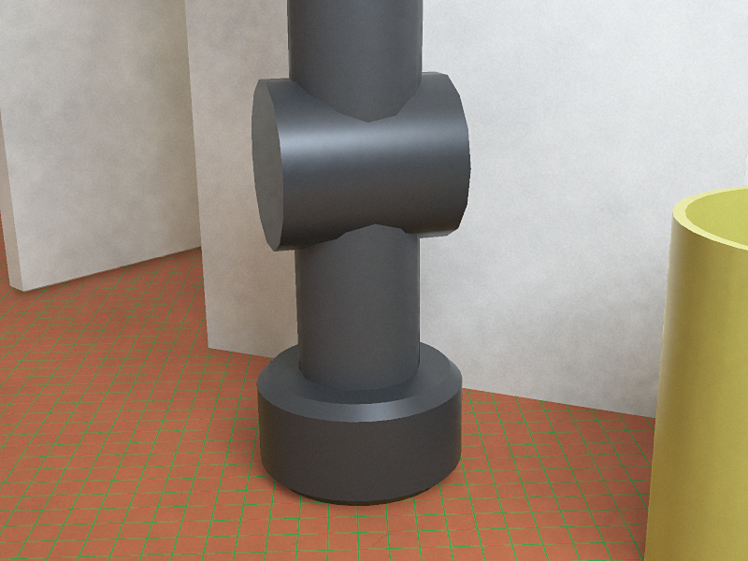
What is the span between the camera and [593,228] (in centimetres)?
36.1

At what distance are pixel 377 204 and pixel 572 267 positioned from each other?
10.6 cm

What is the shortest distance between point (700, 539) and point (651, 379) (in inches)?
5.09

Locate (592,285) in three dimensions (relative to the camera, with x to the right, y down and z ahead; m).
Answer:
(0.080, 0.002, 0.367)

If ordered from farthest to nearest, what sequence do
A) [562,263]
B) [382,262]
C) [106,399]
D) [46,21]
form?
[46,21]
[106,399]
[562,263]
[382,262]

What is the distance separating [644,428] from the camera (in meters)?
0.364

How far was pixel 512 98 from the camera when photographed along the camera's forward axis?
0.359 meters

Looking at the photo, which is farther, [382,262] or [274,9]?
[274,9]

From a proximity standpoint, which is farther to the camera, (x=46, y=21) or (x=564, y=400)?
(x=46, y=21)

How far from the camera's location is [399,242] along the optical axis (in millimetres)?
304

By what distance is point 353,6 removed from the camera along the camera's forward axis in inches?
10.88

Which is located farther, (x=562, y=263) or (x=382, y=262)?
(x=562, y=263)

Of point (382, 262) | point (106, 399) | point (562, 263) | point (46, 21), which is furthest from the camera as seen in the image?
point (46, 21)

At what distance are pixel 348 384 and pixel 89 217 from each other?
274 millimetres

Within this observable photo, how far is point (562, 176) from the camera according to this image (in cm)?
36.0

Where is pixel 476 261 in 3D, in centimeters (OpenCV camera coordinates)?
(3.9, -0.7, 38.3)

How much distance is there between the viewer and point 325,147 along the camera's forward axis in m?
0.283

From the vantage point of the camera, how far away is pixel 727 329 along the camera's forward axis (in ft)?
0.740

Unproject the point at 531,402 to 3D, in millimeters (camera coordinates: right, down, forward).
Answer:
(61, 47, 387)

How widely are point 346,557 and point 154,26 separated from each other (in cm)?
35.2

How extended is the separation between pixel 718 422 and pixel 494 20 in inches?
7.00

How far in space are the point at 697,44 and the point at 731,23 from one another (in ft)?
0.040

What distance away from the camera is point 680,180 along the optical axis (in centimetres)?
34.4
